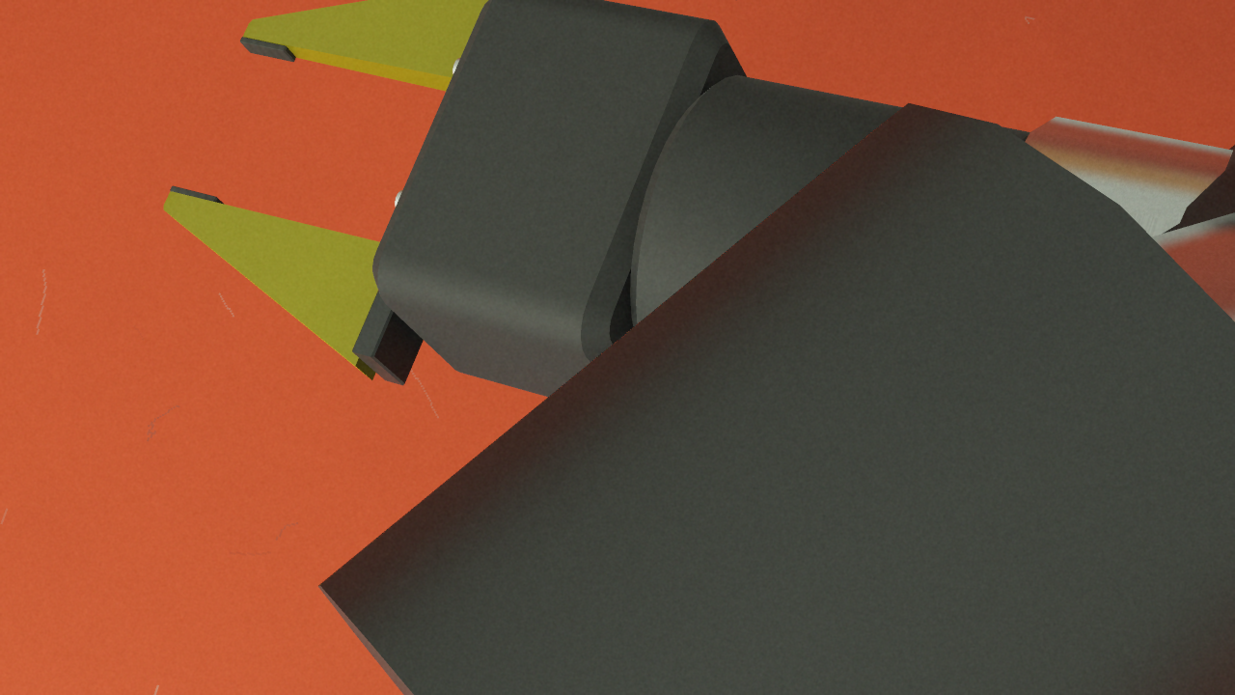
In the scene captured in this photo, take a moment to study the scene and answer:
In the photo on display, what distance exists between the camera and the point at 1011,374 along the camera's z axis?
26.4 cm

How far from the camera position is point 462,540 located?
27.2 cm

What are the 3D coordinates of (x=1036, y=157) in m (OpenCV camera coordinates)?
(0.057, -0.026, 0.279)

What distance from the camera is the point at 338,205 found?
67.9 cm

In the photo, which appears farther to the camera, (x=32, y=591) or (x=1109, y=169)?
(x=32, y=591)

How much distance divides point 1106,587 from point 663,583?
0.186 ft

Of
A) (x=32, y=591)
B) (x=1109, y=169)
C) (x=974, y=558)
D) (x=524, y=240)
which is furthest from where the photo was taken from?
(x=32, y=591)

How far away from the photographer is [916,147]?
11.50 inches

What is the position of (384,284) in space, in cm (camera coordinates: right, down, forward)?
(-5.1, -1.4, 44.8)

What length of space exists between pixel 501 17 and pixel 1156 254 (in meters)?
0.223

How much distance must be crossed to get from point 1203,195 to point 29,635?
40.2 centimetres

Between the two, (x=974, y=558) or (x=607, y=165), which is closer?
(x=974, y=558)

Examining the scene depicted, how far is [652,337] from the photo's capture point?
0.289 m

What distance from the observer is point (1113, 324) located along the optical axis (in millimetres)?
266

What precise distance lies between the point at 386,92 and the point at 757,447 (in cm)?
44.8

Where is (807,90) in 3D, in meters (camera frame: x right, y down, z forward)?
(0.040, -0.055, 0.440)

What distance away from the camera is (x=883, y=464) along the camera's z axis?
26.0 cm

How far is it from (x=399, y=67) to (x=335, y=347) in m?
0.073

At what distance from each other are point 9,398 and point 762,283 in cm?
43.2

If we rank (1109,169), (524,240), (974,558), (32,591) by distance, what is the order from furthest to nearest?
(32,591) > (524,240) > (1109,169) > (974,558)

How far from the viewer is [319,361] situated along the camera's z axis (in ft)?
2.175

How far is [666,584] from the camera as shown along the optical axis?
256 mm

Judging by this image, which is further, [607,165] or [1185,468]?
[607,165]
